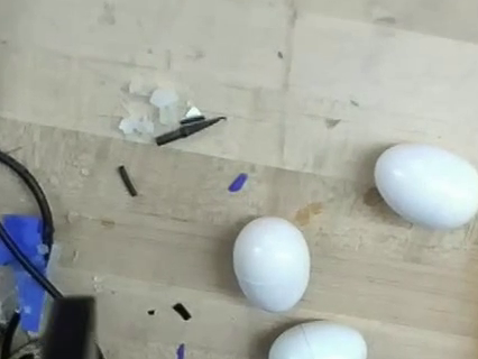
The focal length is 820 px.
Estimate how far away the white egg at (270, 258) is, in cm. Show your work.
Actual span ≈ 5.7 cm
Endpoints: (270, 217), (270, 311)
Apparent span = 311 − 217 = 94 px
Depth = focal length × actual span ÷ apparent span = 820 × 5.7 ÷ 94 = 49.7 cm
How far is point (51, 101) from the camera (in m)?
0.48
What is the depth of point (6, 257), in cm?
51.5
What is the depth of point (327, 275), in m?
0.53
